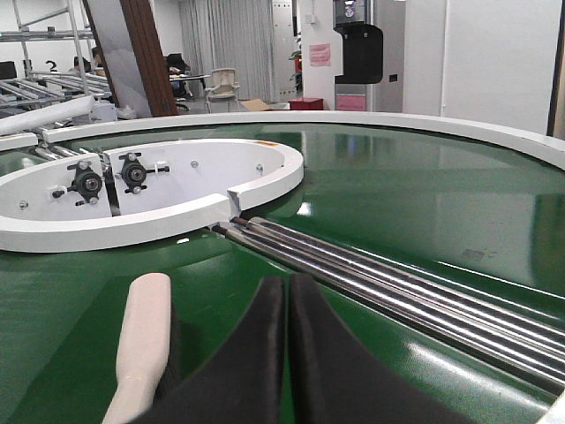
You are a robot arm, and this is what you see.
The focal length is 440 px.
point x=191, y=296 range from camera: 19.3 in.
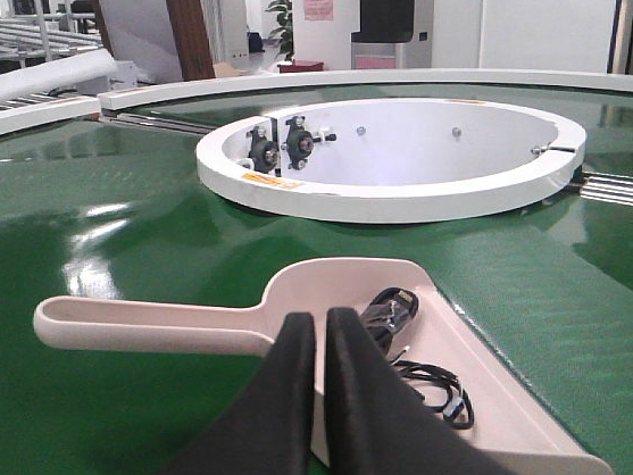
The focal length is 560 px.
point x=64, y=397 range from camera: 15.2 in.
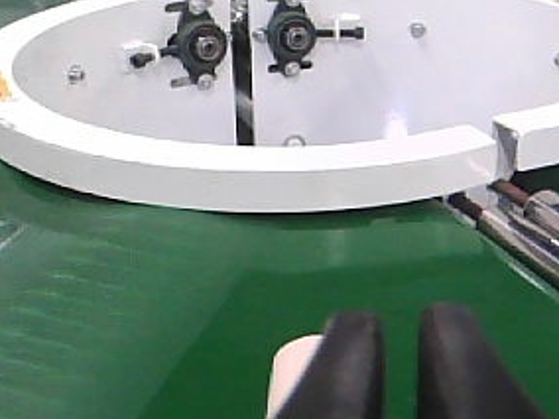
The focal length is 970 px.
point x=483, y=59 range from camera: 44.6 in.
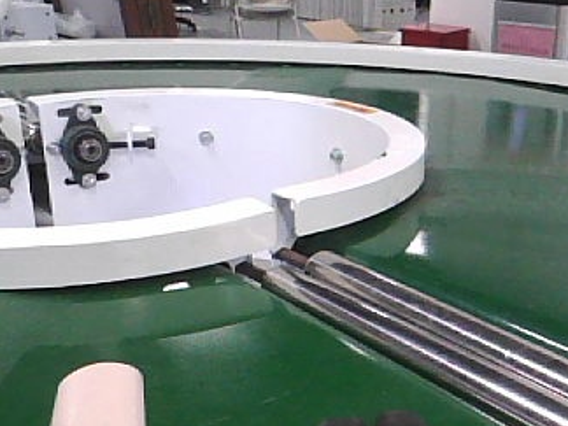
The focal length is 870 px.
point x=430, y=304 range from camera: 23.9 in.
